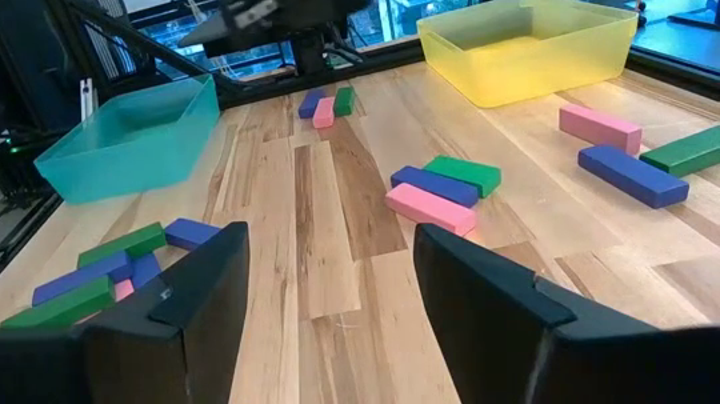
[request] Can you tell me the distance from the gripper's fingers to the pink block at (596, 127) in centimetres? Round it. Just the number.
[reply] 37
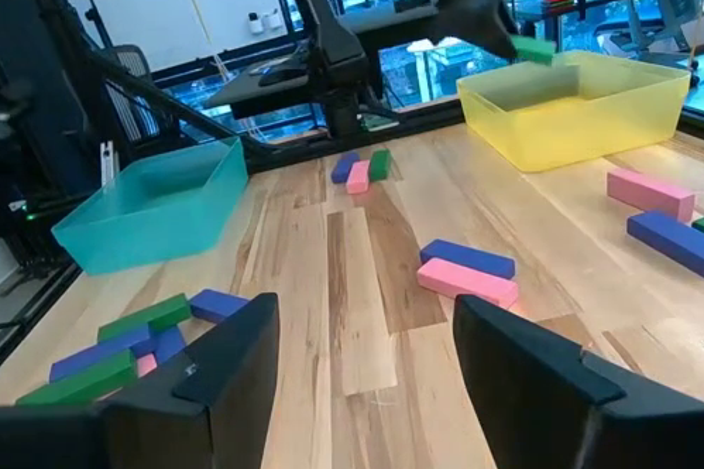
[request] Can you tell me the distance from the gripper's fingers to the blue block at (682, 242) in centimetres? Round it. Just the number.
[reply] 32
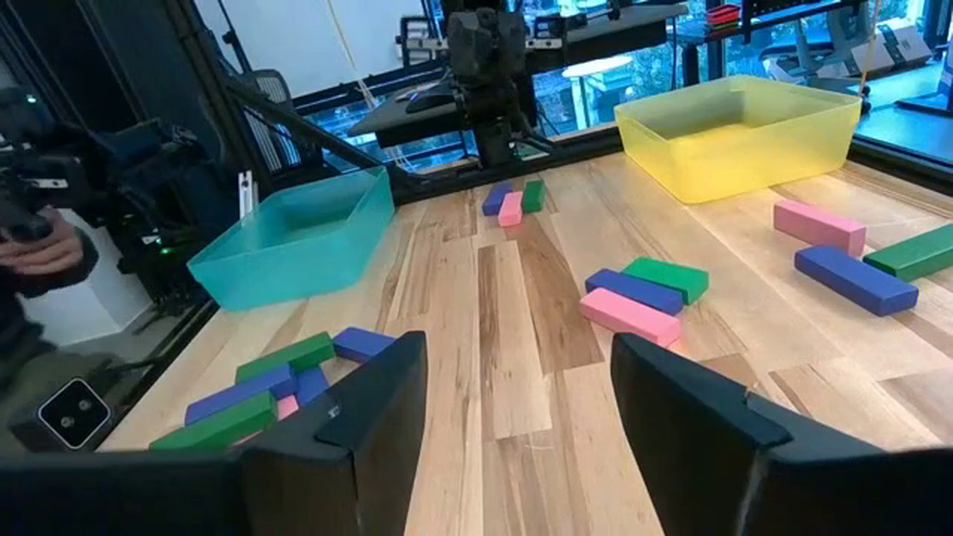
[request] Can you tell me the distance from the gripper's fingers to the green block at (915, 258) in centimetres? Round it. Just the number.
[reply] 35
